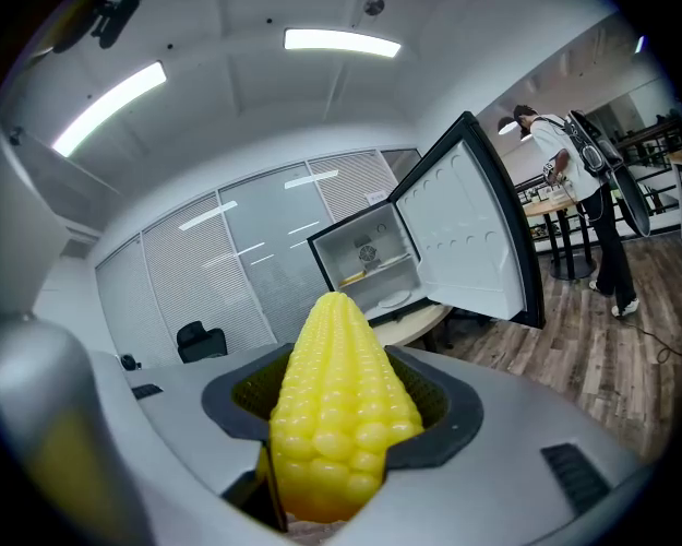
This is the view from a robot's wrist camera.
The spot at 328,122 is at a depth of 1.89 m.
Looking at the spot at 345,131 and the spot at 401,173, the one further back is the spot at 401,173.
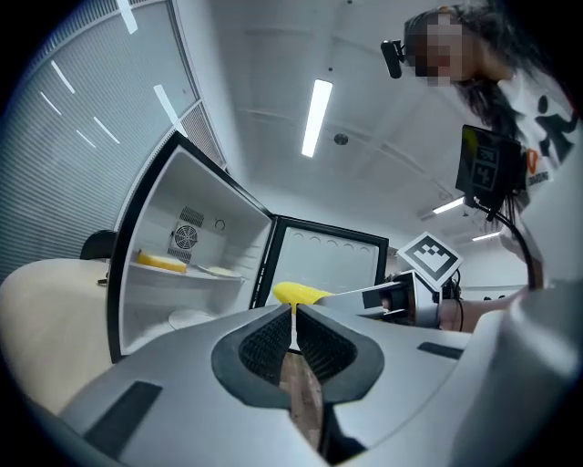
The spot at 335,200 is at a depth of 3.17 m.
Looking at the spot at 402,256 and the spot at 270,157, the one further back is the spot at 270,157.
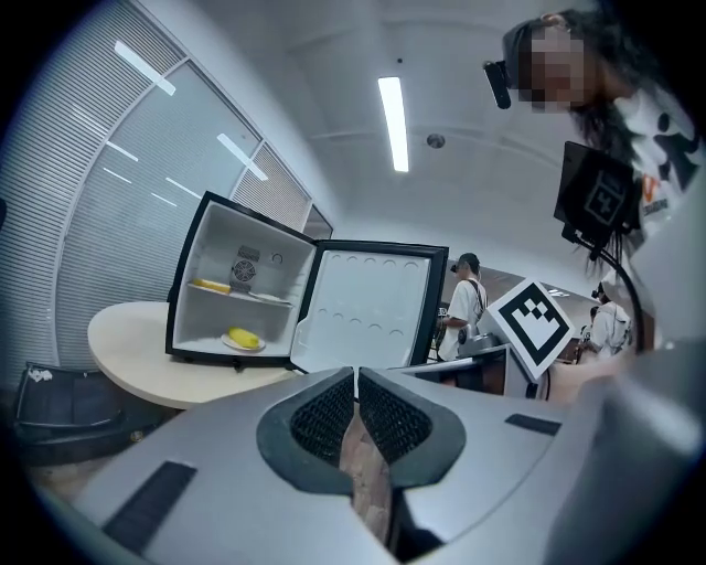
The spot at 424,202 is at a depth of 2.80 m.
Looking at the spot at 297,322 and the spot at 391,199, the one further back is the spot at 391,199.
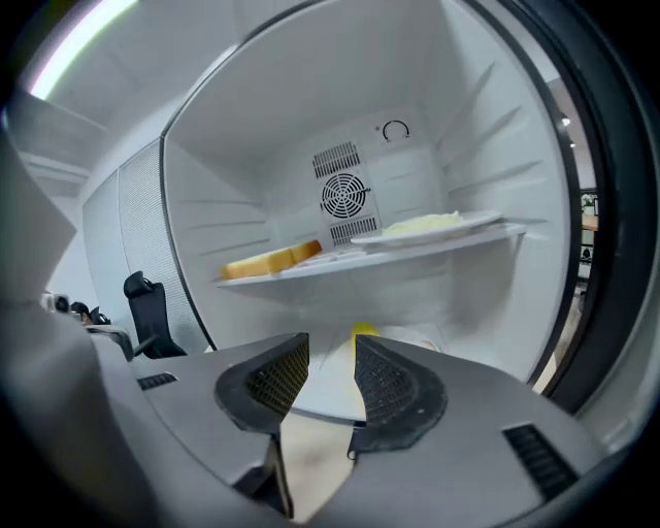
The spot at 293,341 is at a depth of 0.09 m.
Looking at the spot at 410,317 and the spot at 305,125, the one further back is the spot at 410,317.
